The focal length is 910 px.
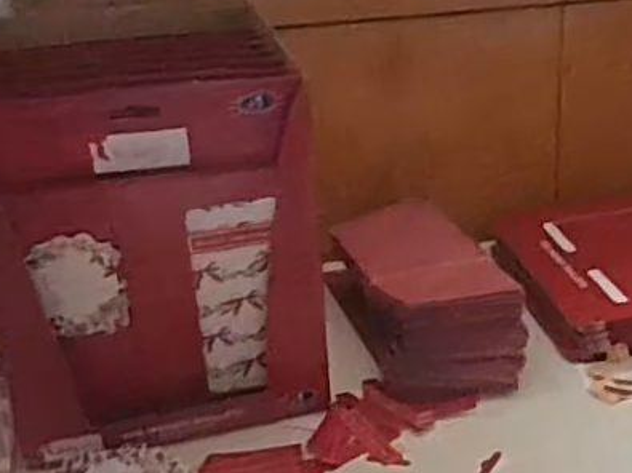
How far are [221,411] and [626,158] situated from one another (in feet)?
1.574

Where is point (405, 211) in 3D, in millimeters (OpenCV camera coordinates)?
(79, -22, 789)

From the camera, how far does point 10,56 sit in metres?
0.609

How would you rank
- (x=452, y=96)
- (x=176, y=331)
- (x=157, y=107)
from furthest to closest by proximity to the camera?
1. (x=452, y=96)
2. (x=176, y=331)
3. (x=157, y=107)

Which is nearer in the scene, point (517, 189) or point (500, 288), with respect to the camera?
point (500, 288)

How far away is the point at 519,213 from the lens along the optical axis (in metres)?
0.870

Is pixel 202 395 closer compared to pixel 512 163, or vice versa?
pixel 202 395

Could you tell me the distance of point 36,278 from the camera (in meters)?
0.564

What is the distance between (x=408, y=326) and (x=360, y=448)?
94mm

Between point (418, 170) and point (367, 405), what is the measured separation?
0.942 ft

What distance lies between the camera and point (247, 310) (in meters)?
0.606

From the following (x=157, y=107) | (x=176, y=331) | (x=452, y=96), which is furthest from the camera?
(x=452, y=96)

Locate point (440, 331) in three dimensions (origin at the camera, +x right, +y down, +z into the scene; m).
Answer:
(0.090, 0.068, 0.642)

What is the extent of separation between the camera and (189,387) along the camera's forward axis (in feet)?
2.042

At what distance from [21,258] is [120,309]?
67mm

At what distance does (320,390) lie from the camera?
2.080 feet

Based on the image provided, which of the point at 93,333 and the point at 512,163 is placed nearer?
the point at 93,333

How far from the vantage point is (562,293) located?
70.2 cm

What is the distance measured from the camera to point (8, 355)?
0.576 m

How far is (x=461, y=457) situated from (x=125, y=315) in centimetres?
23.3

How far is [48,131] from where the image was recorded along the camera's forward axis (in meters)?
0.536

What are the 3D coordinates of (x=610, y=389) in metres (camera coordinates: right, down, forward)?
(0.212, 0.110, 0.632)

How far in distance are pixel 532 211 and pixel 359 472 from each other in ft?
1.264
